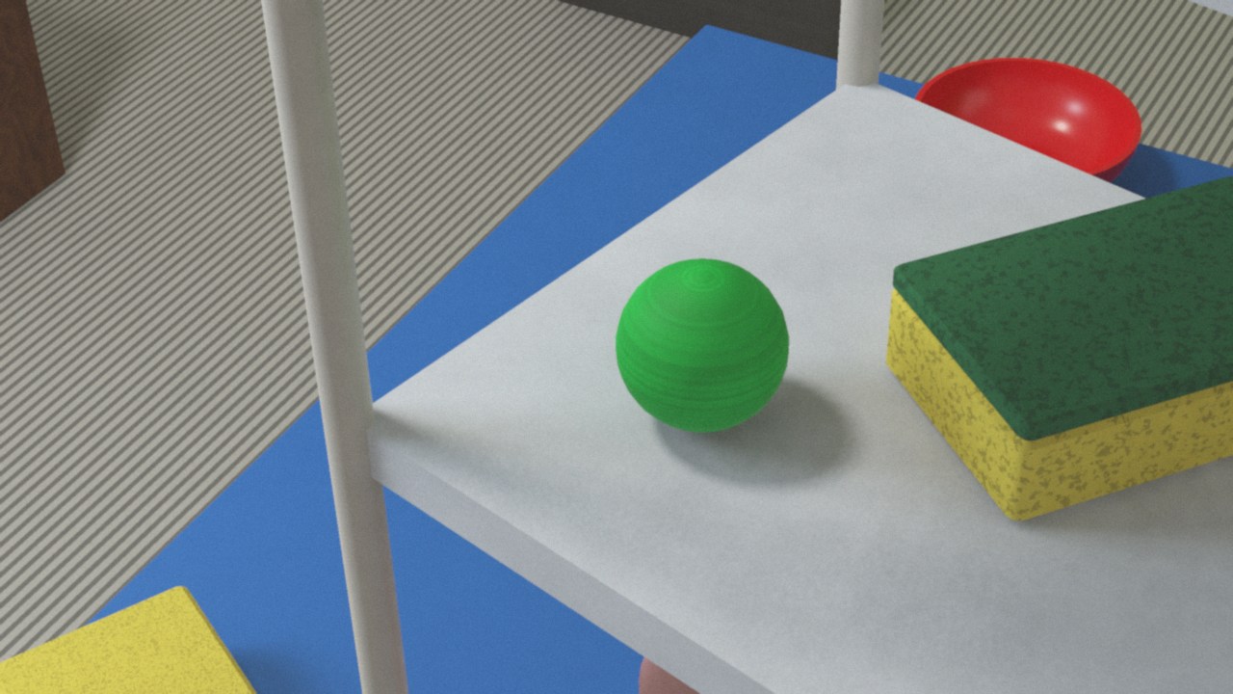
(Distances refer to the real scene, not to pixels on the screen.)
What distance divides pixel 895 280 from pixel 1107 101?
52.1 cm

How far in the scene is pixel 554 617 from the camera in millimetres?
770

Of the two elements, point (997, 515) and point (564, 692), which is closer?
point (997, 515)

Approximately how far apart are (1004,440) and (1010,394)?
1.1 centimetres

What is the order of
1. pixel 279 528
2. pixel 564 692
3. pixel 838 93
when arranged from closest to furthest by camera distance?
pixel 838 93, pixel 564 692, pixel 279 528

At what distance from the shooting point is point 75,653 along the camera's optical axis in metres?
0.71

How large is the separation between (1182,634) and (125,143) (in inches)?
75.42

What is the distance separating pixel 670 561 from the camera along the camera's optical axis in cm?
47.4

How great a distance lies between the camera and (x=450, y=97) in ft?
7.50

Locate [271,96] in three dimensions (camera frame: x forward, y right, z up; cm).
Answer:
(229.6, -38.9, 28.2)

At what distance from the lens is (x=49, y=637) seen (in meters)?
1.67

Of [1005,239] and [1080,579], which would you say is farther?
[1005,239]

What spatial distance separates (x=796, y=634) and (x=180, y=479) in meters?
1.42

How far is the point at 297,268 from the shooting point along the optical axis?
204.7 centimetres

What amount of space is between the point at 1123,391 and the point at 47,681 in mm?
403

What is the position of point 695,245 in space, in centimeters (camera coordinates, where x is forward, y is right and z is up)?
(57.0, 2.2, 2.8)

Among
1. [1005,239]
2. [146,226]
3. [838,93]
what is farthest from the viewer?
[146,226]

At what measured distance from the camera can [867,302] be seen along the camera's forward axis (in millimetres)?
548

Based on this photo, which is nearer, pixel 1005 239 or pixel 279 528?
pixel 1005 239

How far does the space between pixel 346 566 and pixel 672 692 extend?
0.10 metres

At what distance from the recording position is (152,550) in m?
1.74

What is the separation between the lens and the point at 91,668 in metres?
0.71

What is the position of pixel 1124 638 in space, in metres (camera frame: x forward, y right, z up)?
(0.453, 0.113, -0.065)
